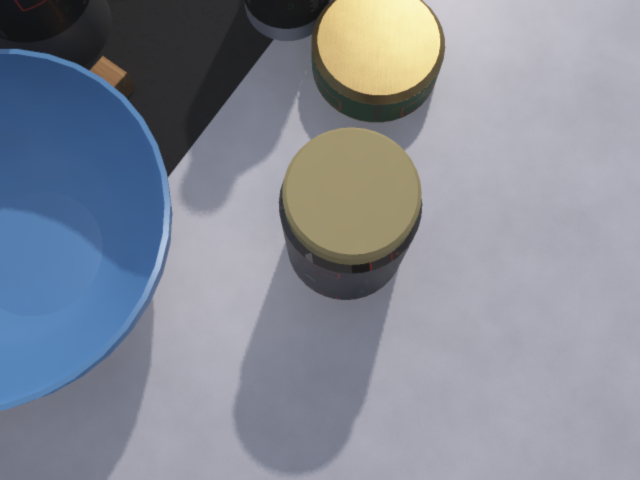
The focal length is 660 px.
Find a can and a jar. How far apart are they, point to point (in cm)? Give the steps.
Can: pixel (376, 57), depth: about 41.2 cm
Jar: pixel (349, 211), depth: about 31.3 cm
Gap across the image: about 10.2 cm
Depth gap = 41.2 - 31.3 = 9.9 cm
Straight-line distance = sqrt(gap across the image^2 + depth gap^2) = sqrt(10.2^2 + 9.9^2) = 14.2 cm
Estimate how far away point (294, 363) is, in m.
0.399
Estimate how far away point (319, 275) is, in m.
0.349
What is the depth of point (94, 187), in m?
0.419
